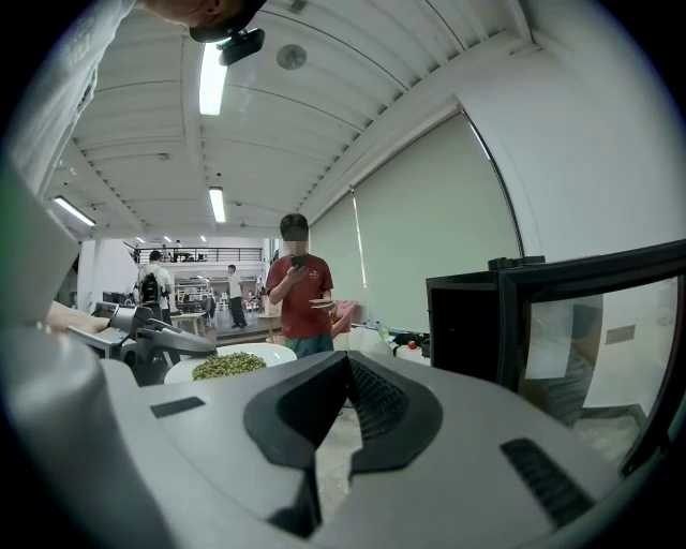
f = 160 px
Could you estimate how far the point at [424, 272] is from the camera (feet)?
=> 4.6
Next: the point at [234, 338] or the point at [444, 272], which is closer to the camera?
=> point at [444, 272]
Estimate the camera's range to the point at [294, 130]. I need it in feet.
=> 4.7
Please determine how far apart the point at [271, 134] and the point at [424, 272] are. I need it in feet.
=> 7.3
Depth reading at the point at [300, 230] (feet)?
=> 3.3
